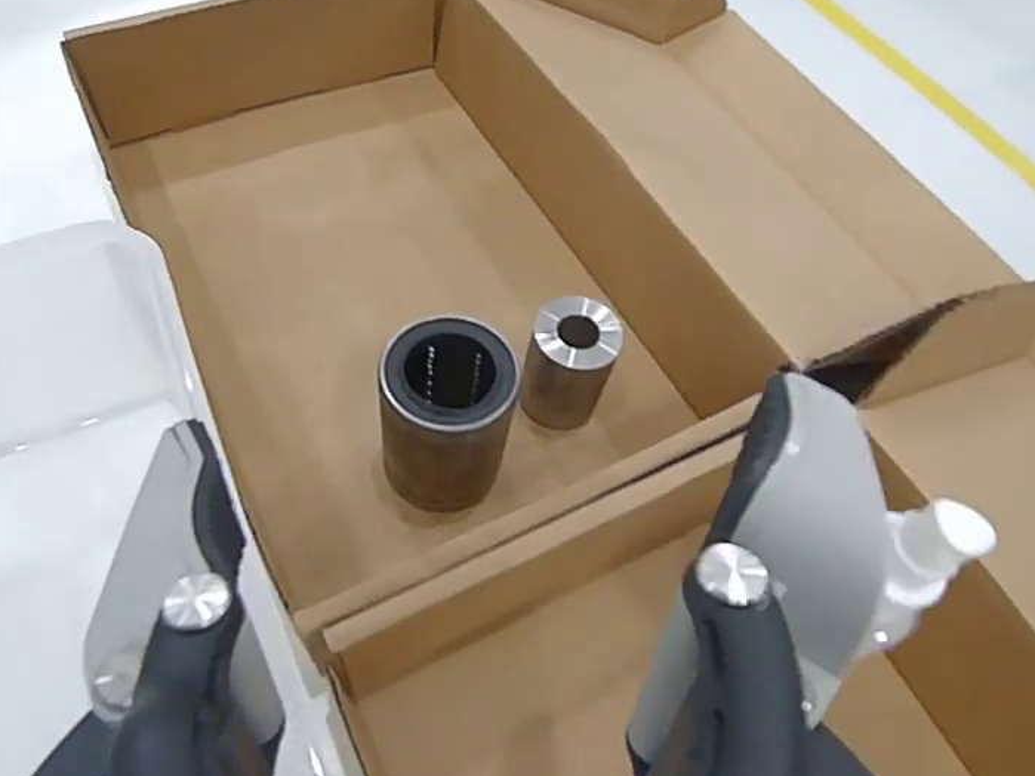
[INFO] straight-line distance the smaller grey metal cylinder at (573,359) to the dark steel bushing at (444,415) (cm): 6.9
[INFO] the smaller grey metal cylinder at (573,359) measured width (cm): 3.6
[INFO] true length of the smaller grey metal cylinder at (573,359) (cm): 6.1
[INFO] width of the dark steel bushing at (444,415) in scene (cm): 4.7
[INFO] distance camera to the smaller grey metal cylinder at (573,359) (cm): 29.1
